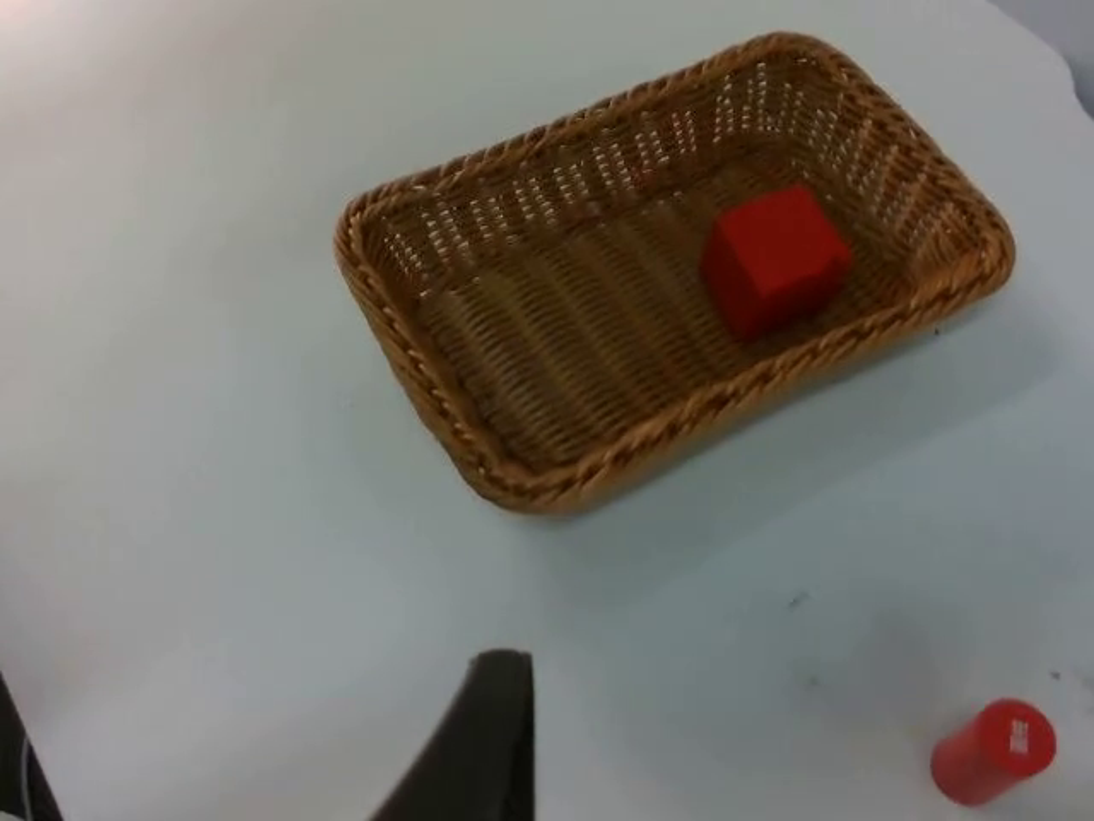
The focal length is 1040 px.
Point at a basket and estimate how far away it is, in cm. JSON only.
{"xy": [522, 274], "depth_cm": 55.9}
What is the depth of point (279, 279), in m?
0.571
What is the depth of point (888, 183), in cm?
55.6
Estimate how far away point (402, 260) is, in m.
0.536
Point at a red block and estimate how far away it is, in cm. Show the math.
Pixel: (776, 260)
Endpoints: (707, 288), (837, 234)
Apparent size = √((837 - 707)² + (288 - 234)²) = 141 px
Physical size ≈ 6.9 cm
Depth = focal length · physical size / apparent size = 1040 · 6.9 / 141 = 50.9 cm
